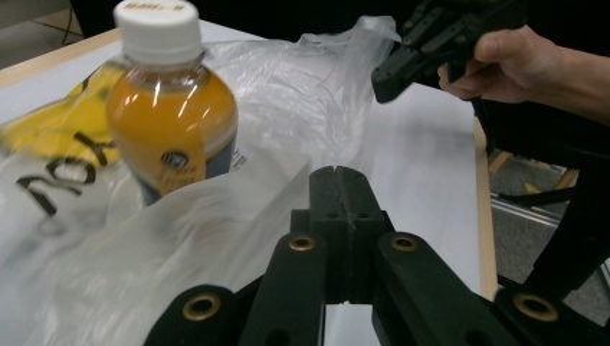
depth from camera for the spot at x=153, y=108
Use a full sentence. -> The z-distance from the camera to the spot at x=153, y=108 is 0.131 metres.
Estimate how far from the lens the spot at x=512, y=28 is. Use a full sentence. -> Along the camera's viewing axis, the spot at x=512, y=28 is 0.229 metres out.
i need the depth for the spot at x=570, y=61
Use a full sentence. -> The distance between the lens and the spot at x=570, y=61 is 0.261 metres.
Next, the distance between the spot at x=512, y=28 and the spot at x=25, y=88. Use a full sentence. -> The distance separating the spot at x=512, y=28 and the spot at x=25, y=88 is roughly 0.469 metres.
